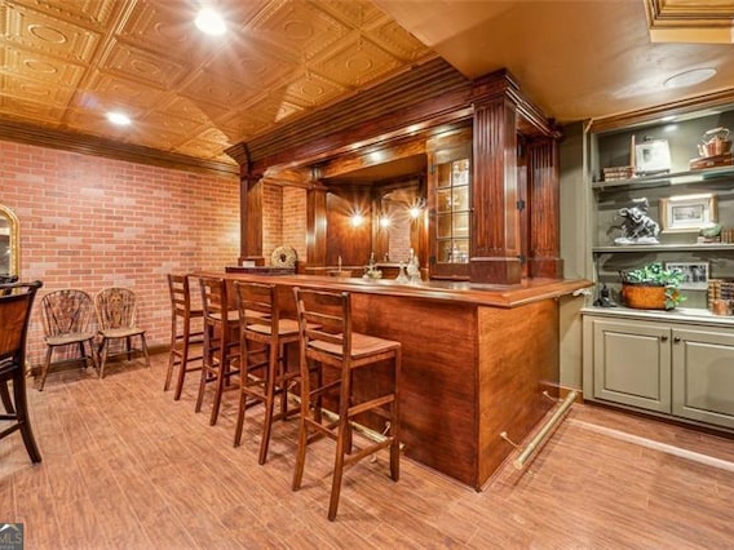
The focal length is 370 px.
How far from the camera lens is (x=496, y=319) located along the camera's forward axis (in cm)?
208

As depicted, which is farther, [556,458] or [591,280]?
[591,280]

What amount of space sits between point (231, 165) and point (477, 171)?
400 centimetres

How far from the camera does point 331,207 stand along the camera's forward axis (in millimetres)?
5553

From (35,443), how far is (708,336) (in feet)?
14.3

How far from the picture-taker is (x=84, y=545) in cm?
156

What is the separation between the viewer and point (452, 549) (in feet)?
5.17

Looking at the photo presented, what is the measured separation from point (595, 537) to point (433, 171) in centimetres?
306

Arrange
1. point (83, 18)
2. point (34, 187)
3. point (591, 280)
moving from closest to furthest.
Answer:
1. point (83, 18)
2. point (591, 280)
3. point (34, 187)

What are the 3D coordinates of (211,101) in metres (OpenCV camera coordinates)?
(-1.34, -1.49, 3.17)

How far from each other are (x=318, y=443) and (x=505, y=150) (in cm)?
220

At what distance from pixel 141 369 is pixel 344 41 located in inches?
151

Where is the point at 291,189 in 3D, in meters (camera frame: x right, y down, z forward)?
(-1.24, -1.41, 6.08)

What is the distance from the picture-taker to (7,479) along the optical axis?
200 cm

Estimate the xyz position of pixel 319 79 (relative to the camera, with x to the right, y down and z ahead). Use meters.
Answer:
(-0.36, -1.48, 2.81)

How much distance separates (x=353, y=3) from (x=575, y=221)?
7.80 ft

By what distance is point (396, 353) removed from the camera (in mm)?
1979

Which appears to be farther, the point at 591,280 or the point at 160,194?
the point at 160,194

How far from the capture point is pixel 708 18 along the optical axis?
1.99 meters

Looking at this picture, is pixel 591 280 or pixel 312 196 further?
pixel 312 196

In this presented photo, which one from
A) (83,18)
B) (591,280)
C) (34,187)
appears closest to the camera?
(83,18)

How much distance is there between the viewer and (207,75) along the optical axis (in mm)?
2736

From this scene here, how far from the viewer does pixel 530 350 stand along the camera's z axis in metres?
2.57
